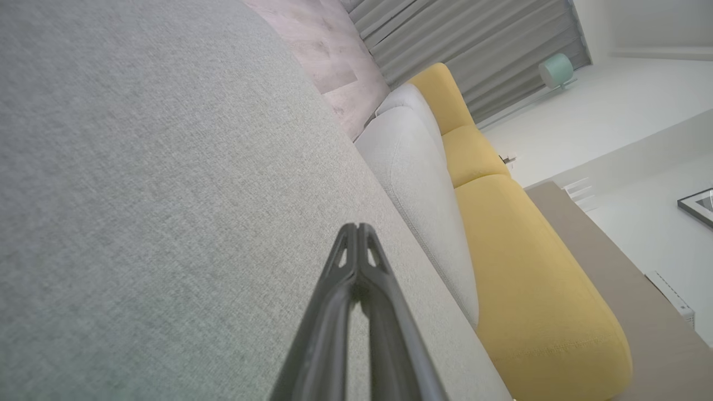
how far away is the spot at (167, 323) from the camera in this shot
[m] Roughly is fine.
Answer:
0.11 m
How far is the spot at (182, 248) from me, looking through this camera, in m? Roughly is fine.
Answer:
0.13 m
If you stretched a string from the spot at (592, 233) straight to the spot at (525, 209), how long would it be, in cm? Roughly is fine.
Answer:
37 cm
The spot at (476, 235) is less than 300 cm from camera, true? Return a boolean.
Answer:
true
